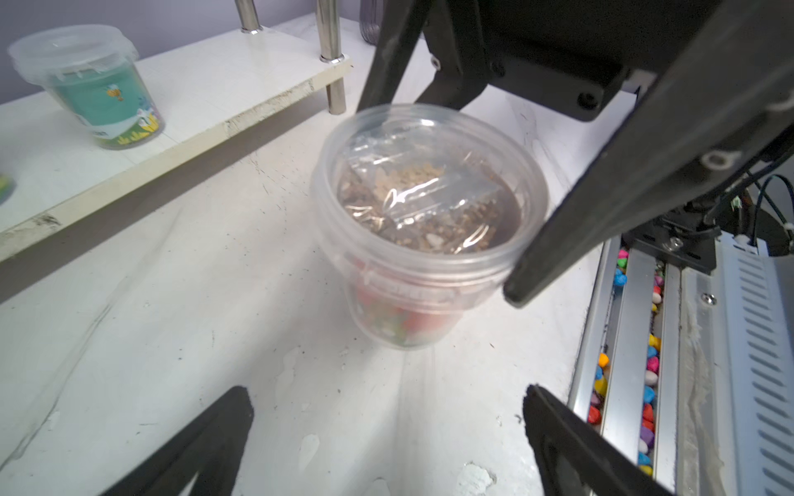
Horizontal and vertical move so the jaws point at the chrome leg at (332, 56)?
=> Left: 7.2 cm; up: 12.7 cm.
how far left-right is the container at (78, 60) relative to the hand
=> Left: 21.1 cm.
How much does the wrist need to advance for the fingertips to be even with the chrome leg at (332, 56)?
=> 34.4 cm.
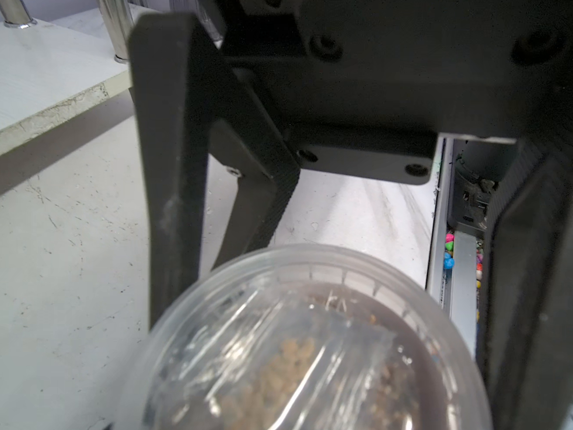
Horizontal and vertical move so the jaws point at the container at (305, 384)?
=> Left: 0.4 cm; up: 3.4 cm.
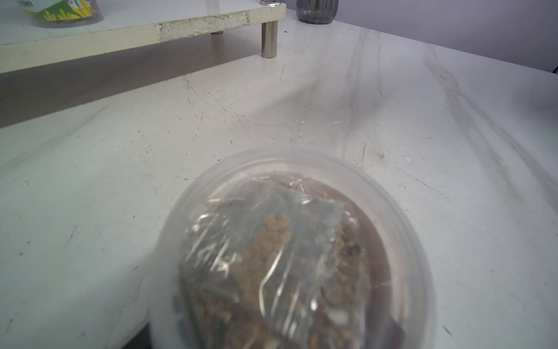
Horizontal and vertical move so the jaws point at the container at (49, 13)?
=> Left: 18.2 cm; up: 12.4 cm.
